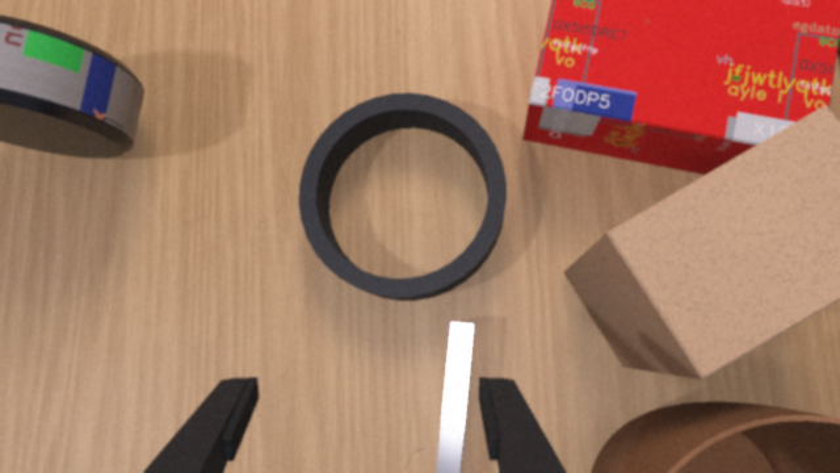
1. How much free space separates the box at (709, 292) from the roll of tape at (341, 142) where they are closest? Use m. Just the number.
0.033
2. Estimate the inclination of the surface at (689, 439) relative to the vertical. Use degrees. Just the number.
0
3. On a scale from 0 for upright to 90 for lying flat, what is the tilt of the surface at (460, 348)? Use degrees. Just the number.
90
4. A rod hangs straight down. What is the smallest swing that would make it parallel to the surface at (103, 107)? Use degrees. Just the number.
14
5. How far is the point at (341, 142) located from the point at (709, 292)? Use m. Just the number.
0.168
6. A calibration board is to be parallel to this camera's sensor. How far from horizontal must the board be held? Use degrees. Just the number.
12
